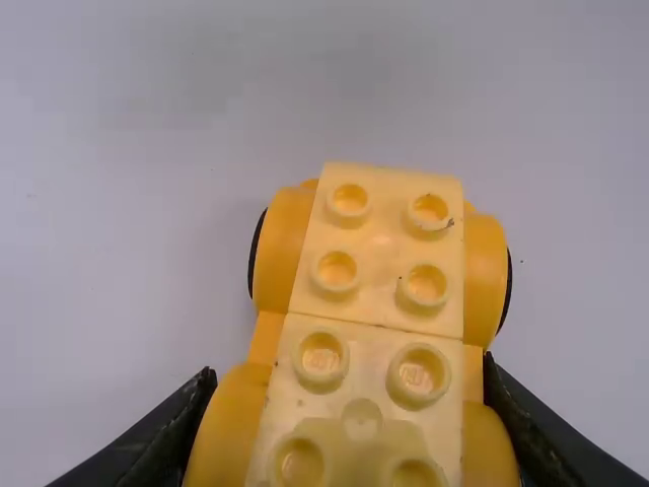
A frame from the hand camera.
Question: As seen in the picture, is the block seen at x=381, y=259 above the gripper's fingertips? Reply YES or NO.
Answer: YES

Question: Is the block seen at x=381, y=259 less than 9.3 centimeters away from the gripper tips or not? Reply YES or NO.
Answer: YES

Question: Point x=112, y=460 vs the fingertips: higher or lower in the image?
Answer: lower

